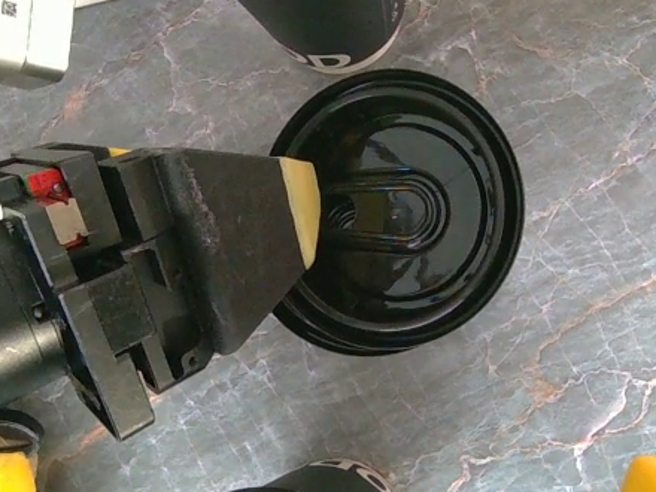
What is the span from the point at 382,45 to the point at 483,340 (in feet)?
0.47

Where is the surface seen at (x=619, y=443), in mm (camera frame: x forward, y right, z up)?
(244, 124, -84)

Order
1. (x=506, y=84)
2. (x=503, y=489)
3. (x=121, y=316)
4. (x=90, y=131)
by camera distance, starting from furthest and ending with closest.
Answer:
(x=90, y=131) > (x=506, y=84) > (x=503, y=489) > (x=121, y=316)

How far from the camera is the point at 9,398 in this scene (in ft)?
0.49

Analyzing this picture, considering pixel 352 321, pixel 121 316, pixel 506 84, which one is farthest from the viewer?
pixel 506 84

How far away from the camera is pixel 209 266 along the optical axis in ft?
0.52

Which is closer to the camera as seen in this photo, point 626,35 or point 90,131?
point 626,35

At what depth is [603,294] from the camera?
25.2 centimetres

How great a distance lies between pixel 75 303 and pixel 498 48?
8.88 inches

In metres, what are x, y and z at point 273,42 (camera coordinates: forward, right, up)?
(0.302, -0.028, 0.104)

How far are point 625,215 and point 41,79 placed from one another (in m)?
0.23

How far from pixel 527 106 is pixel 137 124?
19.9 cm

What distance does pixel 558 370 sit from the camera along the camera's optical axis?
0.25 m

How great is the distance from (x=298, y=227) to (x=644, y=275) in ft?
0.54

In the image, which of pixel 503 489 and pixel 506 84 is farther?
pixel 506 84

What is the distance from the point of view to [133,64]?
0.32 meters

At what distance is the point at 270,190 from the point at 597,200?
0.16m

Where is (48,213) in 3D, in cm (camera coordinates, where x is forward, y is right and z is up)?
(13.3, -6.4, 0.7)

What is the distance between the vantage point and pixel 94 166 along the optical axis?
0.15 metres

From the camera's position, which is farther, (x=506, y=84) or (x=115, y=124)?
(x=115, y=124)

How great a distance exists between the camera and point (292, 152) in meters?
0.22

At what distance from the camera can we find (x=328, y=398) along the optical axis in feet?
0.90

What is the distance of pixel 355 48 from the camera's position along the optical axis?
260mm
